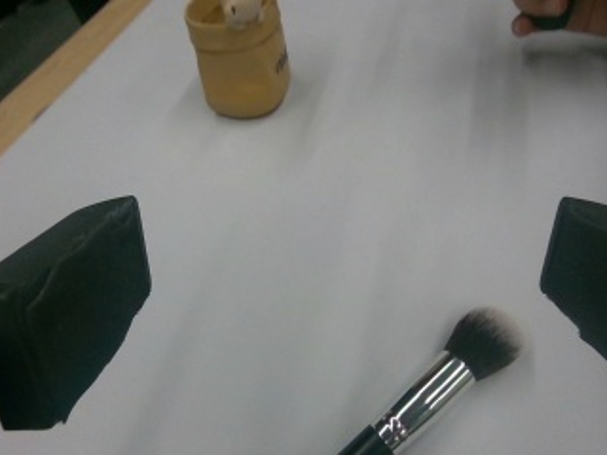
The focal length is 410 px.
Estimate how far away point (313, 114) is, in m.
0.340
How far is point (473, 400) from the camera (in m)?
0.199
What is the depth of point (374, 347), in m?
0.220
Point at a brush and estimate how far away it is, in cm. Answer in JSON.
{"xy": [482, 345], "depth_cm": 19.2}
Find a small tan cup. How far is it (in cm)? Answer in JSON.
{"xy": [241, 57], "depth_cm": 30.2}
